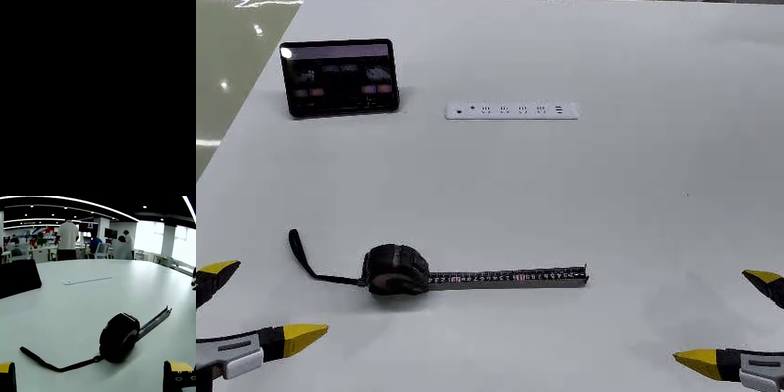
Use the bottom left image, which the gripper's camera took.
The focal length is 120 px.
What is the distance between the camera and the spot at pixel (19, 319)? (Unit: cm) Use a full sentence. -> The spot at pixel (19, 319) sits 30.5 centimetres from the camera.
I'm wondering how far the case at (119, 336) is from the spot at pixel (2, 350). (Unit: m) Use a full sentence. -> distance from the spot at pixel (2, 350) to the case at (119, 336) is roughly 0.255 metres
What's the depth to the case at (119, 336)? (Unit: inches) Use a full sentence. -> Along the camera's viewing axis, the case at (119, 336) is 7.9 inches out.
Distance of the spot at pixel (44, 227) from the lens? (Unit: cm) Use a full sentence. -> The estimated depth of the spot at pixel (44, 227) from the camera is 597.2 centimetres.
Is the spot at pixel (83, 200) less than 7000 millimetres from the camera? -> Yes
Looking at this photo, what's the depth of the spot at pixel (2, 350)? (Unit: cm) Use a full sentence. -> The range from the camera to the spot at pixel (2, 350) is 19.6 centimetres.
